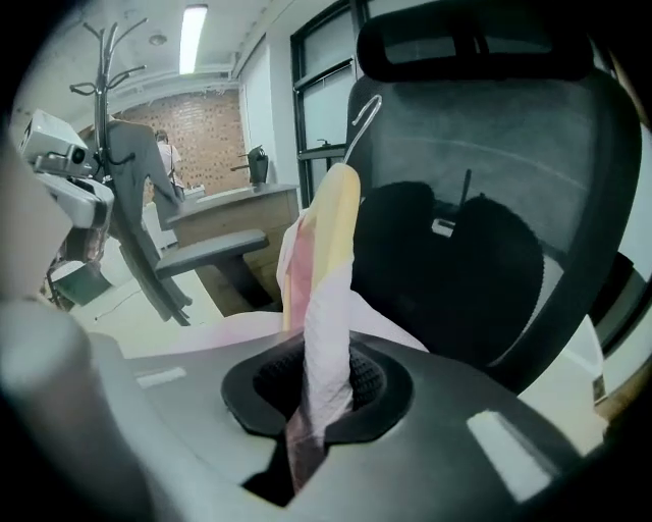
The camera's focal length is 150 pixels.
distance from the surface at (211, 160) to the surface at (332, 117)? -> Looks like 7.2 feet.
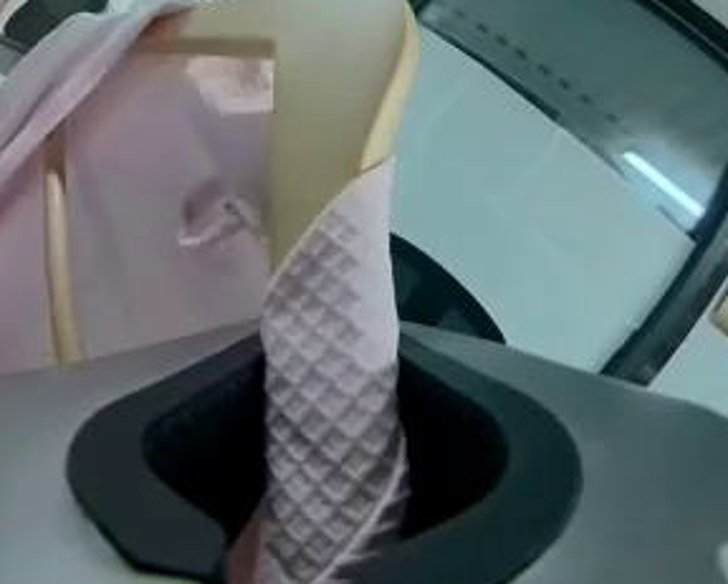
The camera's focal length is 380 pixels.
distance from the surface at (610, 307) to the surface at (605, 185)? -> Looks like 1.5 feet.
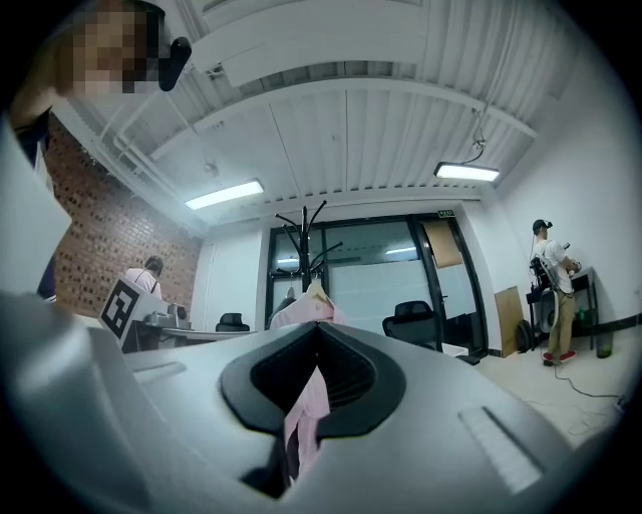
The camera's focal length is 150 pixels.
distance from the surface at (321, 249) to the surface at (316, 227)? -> Looks like 1.4 feet.
